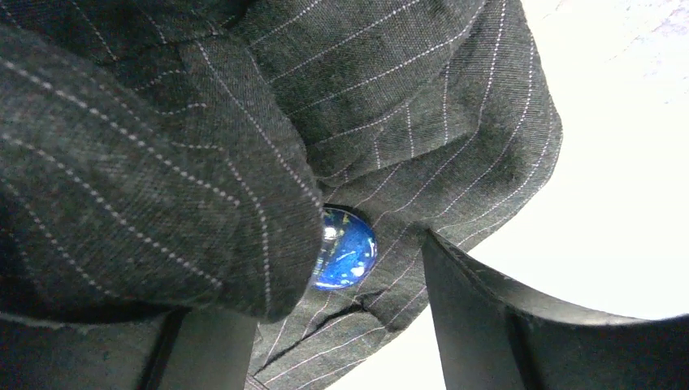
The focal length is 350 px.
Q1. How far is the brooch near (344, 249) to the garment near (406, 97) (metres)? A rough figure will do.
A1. roughly 0.07 m

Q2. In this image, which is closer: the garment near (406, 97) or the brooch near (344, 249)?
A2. the garment

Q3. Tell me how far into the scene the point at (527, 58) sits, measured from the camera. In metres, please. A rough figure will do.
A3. roughly 0.09 m

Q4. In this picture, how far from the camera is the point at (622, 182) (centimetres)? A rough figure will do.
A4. roughly 13 cm

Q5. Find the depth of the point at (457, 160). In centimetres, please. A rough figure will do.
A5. roughly 12 cm

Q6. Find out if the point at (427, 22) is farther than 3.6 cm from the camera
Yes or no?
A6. yes

